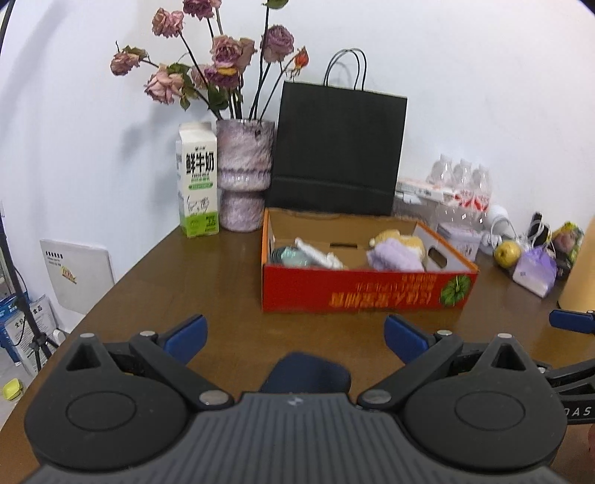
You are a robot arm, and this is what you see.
### From where this photo was taken, how far away is the spot at pixel (376, 177)?
(1) 24.6cm
(2) 5.3cm
(3) 53.1cm
(4) 11.4cm
(3) 53.1cm

### Can you tell how much farther the camera is from the spot at pixel (241, 98) than from the spot at pixel (155, 83)?
(1) 4.5cm
(2) 9.3cm
(3) 2.2cm
(2) 9.3cm

### Please report the distance between the lens and the spot at pixel (115, 59).
(1) 69.5cm
(2) 36.4cm
(2) 36.4cm

### Distance of the spot at pixel (434, 127) from the lens?
(1) 146.1cm
(2) 92.0cm
(3) 58.0cm
(3) 58.0cm

### Which of these two is further from the camera: the spot at pixel (377, 359), the spot at pixel (68, 161)?
(1) the spot at pixel (377, 359)
(2) the spot at pixel (68, 161)
(2) the spot at pixel (68, 161)

